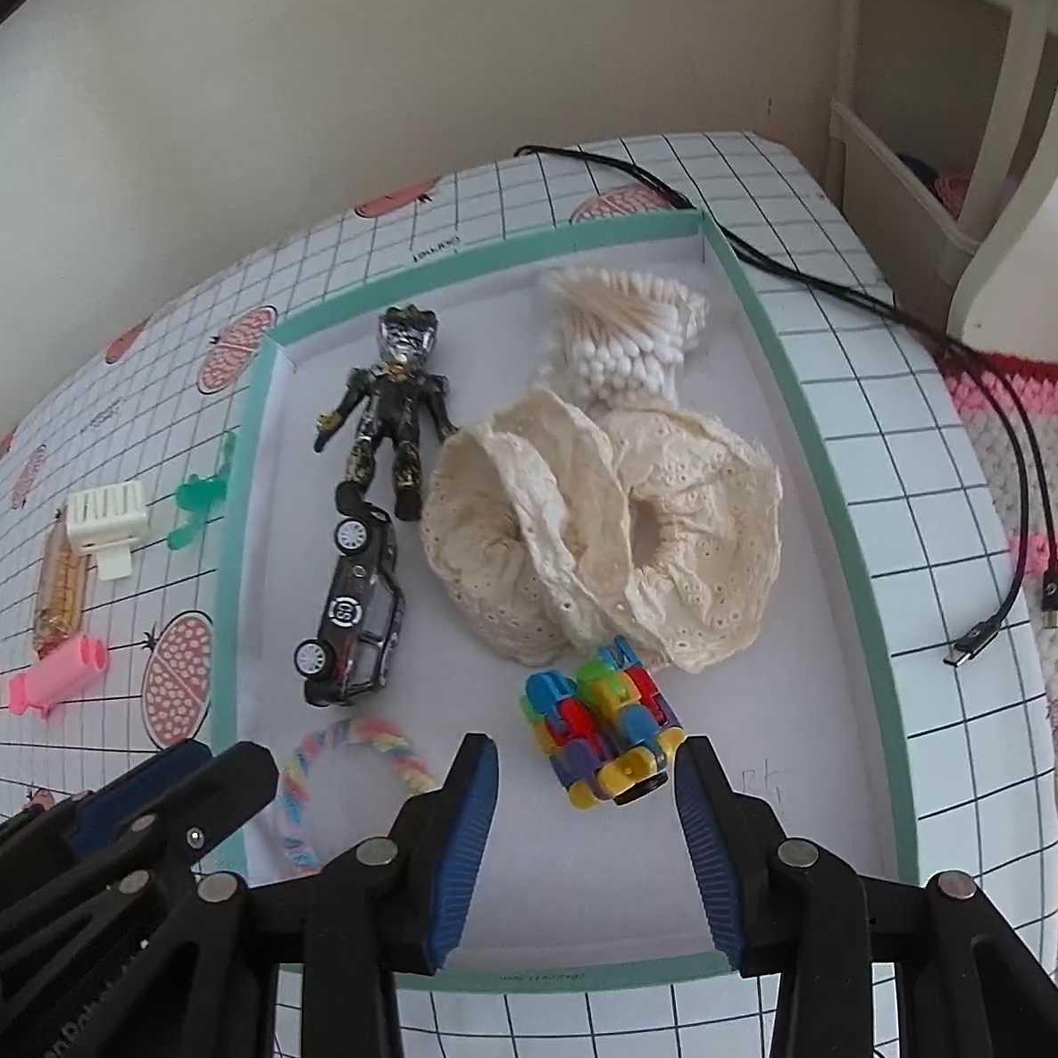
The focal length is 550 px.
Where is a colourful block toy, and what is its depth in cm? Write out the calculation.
Pixel: (607, 730)
Edges: (577, 671), (639, 796)
Span in pixels = √((639 − 577)² + (796 − 671)²) = 140 px
Actual span ≈ 3.8 cm
Depth = focal length × actual span / span in pixels = 550 × 3.8 / 140 = 14.9 cm
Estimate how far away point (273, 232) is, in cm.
35.8
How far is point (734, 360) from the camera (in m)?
0.203
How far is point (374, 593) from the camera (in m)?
0.173
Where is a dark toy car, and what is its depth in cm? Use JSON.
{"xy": [345, 662], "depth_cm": 16.6}
